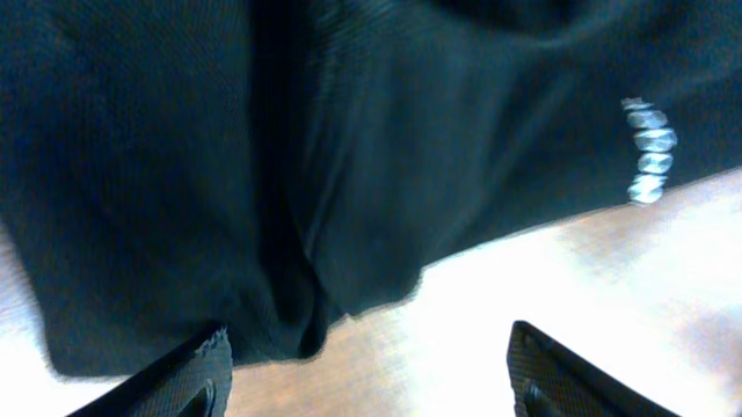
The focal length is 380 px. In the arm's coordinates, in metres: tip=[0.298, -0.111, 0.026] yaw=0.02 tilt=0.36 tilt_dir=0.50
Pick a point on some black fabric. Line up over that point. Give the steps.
Black fabric: pixel (267, 150)
Spot straight below the gripper: (337, 280)
Gap right in the image: about -0.019 m
Gap up in the image: about 0.043 m
Image right, in the arm's axes = (cos(yaw), sin(yaw)) = (cos(0.02), sin(0.02)) = (1.000, 0.020)
Image up, in the arm's axes = (-sin(yaw), cos(yaw)) = (-0.020, 1.000)
Move = gap right * image right + gap up * image up = -0.019 * (1.000, 0.020) + 0.043 * (-0.020, 1.000) = (-0.020, 0.043) m
New position = tip + move = (0.298, -0.111) + (-0.020, 0.043) = (0.278, -0.068) m
Distance to move = sqrt((-0.020)^2 + 0.043^2) = 0.047 m
Already lined up (within 0.02 m)? 0.047 >= 0.02, so no
